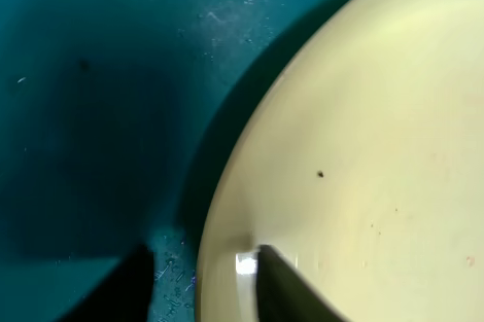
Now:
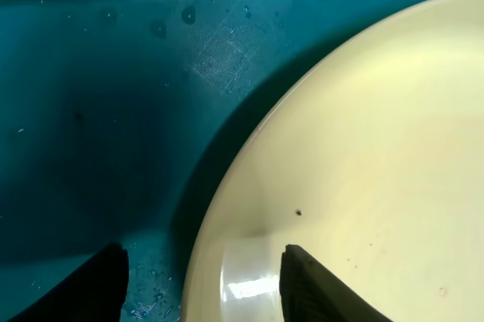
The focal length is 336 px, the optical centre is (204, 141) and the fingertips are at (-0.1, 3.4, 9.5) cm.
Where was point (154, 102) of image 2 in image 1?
[168, 51]
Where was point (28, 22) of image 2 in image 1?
out of view
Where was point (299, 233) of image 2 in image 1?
[320, 197]
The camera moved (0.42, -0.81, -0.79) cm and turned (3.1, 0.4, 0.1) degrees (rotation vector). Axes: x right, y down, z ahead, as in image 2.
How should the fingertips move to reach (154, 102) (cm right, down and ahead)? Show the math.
In image 1: (168, 51)
Lens distortion: small
Corrected for the turn = (168, 51) rotated by (-3.1, -0.4, -0.1) degrees = (166, 70)
Parallax in y = 70 - 102 = -32 px
Pixels from centre = 70 - 141 = -71 px
Depth = (focal length · move down - pixels from centre · move ahead) / parallax = (336 · (-0.81) - (-71) · (-0.79)) / (-32) = (-272.16 - 56.09) / (-32) = -328.25 / (-32) = 10.3 cm
Right of the camera = (x - centre x) · depth / focal length = (154 - 204) · 10.3 / 336 = -1.5 cm
Down from the camera = (y - centre y) · depth / focal length = (102 - 141) · 10.3 / 336 = -1.2 cm
Offset = (right, down, depth) - fingertips = (-1.5, -1.2, 10.3) - (-0.1, 3.4, 9.5) = (-1.4, -4.6, 0.8) cm
Between the fingers? no
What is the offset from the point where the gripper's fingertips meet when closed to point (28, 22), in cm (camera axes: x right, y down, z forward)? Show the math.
In image 1: out of view, so can't triangulate
Depth ≈ 9.1 cm
Right of the camera = (x - centre x) · depth / focal length = (28 - 204) · 9.1 / 336 = -4.8 cm
Down from the camera = (y - centre y) · depth / focal length = (22 - 141) · 9.1 / 336 = -3.2 cm
Offset = (right, down, depth) - fingertips = (-4.8, -3.2, 9.1) - (-0.1, 3.4, 9.5) = (-4.7, -6.6, -0.4) cm
Between the fingers? no
